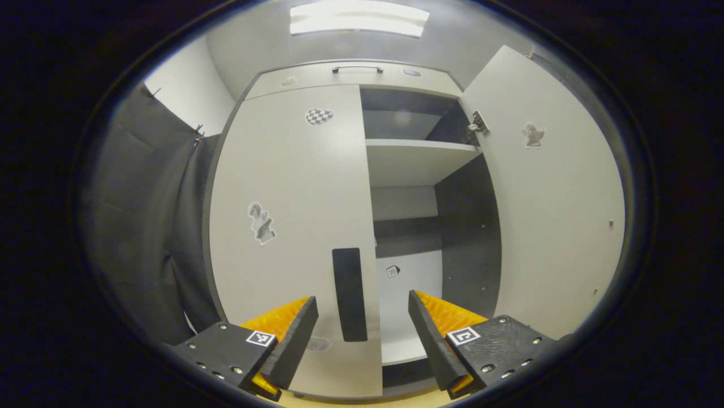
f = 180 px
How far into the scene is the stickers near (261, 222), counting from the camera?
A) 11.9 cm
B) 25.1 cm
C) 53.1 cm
B
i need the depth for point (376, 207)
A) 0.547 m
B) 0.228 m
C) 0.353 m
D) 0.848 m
A
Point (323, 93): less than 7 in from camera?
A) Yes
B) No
B
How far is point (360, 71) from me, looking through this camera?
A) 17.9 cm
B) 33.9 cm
B
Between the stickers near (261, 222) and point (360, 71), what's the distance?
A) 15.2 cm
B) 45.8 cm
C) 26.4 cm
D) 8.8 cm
B
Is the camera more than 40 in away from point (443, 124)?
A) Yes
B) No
B
